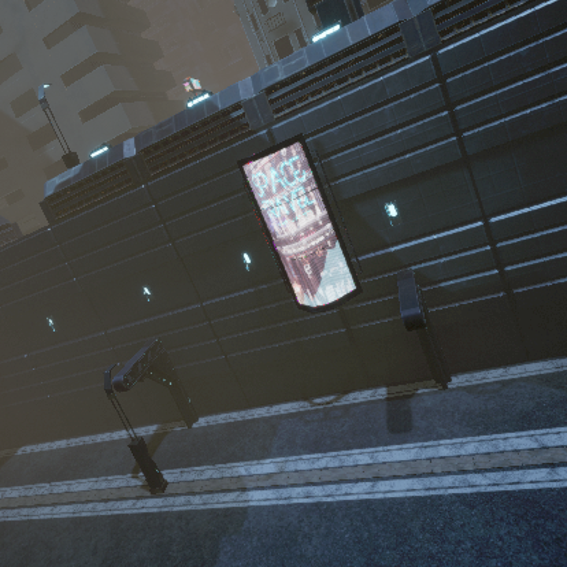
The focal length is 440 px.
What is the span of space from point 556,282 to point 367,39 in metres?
10.8

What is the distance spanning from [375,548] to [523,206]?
12.1 metres

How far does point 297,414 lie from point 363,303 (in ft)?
19.5

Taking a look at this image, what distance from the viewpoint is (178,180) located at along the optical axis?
17947 millimetres

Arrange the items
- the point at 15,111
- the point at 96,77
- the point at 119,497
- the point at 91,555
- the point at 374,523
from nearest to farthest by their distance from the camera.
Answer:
1. the point at 374,523
2. the point at 91,555
3. the point at 119,497
4. the point at 96,77
5. the point at 15,111

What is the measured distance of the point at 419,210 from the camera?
1691 cm

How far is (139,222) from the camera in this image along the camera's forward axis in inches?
752

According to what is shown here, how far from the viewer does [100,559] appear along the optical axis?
16242mm

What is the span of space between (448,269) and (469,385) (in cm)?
464

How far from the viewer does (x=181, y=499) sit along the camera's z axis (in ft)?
58.4

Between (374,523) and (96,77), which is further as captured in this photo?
(96,77)

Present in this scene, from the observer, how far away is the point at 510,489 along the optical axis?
13.8 metres

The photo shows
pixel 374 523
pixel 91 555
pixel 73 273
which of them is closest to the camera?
pixel 374 523

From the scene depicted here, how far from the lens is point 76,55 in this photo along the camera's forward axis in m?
30.5

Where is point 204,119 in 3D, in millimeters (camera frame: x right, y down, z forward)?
(-3253, -6718, 17201)

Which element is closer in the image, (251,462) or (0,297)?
(251,462)

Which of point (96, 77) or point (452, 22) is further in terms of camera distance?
point (96, 77)

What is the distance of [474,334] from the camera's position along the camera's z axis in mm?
18439

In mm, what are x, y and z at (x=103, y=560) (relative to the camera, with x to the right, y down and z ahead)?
(-6714, 10179, 16135)

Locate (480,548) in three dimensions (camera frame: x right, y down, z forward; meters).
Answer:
(4.87, 6.69, 12.52)

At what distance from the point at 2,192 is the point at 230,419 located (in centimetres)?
3119

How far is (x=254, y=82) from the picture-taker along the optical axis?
16.8 metres

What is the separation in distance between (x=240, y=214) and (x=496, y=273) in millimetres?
9797
